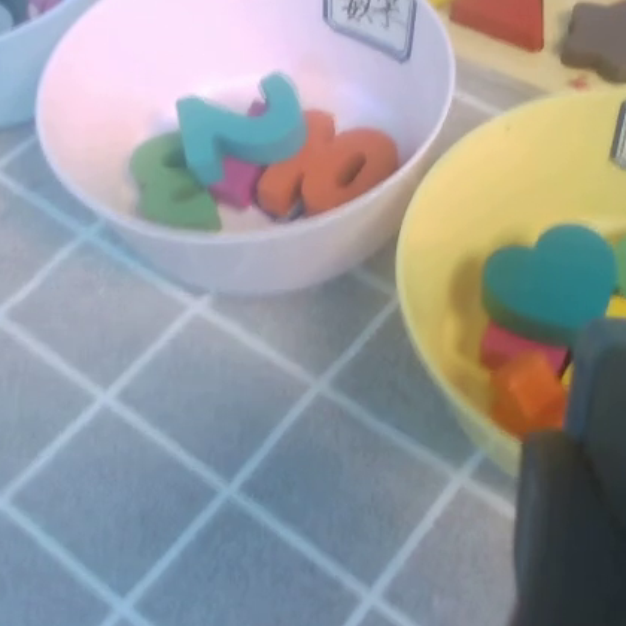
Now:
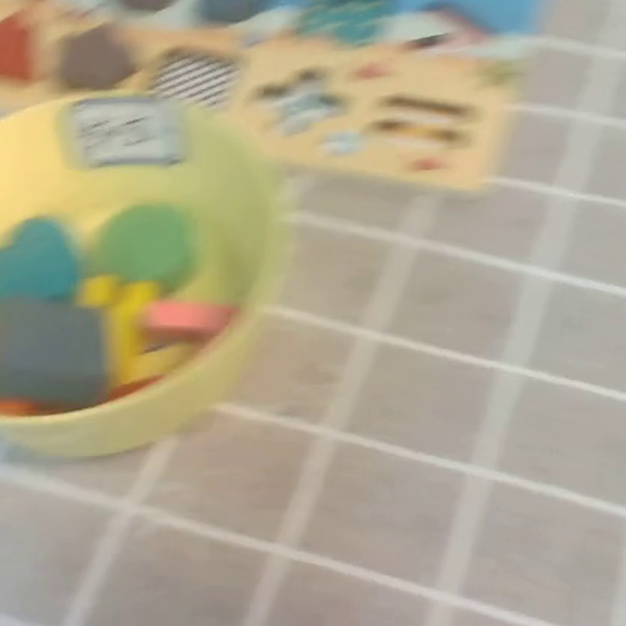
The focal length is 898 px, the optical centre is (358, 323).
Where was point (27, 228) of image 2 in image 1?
[553, 229]
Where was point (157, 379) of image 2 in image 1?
out of view
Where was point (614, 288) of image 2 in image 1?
out of view
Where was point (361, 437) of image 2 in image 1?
out of view
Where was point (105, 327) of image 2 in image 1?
out of view
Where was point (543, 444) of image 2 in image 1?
out of view
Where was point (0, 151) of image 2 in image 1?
[548, 130]
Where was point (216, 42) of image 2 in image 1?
out of view
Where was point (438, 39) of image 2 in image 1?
out of view
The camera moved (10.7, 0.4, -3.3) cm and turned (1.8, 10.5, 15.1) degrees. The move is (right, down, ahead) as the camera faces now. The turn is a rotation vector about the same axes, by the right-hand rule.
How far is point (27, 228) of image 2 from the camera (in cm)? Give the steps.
Same point in image 1: (553, 229)
Lens distortion: small
Without the rotation = (553, 229) rotated by (-1.8, -10.5, -15.1) degrees = (360, 234)
Parallax in x = 360 - 27 = 333 px
Pixels from centre = 360 - 358 = 2 px
Depth = (focal length · move right - pixels from centre · move ahead) / parallax = (898 · 10.7 - 2 · (-3.3)) / 333 = (9608.6 - (-6.6)) / 333 = 9615.2 / 333 = 28.9 cm
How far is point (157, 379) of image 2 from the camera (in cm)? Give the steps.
Same point in image 1: out of view, so can't triangulate
Estimated depth ≈ 28.2 cm
